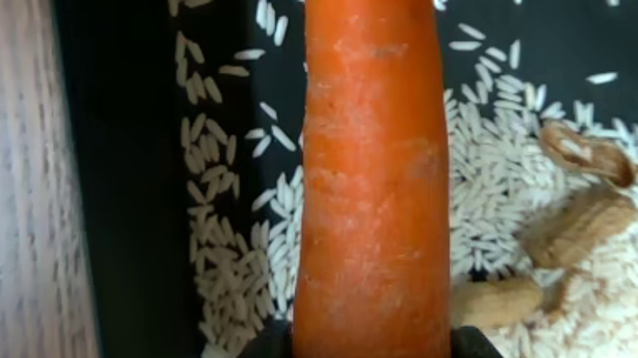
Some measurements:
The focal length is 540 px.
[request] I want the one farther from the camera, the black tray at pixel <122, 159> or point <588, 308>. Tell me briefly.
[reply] Point <588, 308> lies farther out.
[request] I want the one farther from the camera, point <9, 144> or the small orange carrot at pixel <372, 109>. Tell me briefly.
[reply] Point <9, 144> lies farther out.
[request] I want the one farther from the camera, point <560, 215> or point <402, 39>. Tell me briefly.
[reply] Point <560, 215> lies farther out.
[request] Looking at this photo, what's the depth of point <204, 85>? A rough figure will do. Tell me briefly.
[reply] Close to 13 cm.
